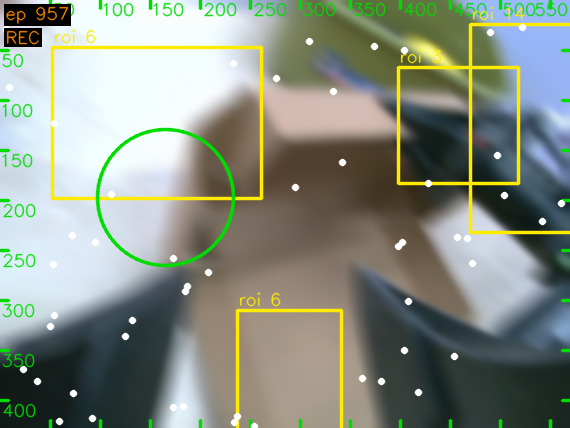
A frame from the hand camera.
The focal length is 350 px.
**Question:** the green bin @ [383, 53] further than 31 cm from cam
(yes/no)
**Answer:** yes

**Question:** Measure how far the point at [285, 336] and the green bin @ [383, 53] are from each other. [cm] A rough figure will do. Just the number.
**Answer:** 39

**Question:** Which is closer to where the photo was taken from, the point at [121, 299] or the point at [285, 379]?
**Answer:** point at [121, 299]

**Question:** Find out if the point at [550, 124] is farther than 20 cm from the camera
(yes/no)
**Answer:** yes

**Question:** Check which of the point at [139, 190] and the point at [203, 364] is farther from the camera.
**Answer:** point at [139, 190]

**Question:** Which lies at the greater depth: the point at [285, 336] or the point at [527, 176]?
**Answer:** point at [285, 336]

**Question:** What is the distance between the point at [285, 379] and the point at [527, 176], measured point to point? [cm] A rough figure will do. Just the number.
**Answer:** 28

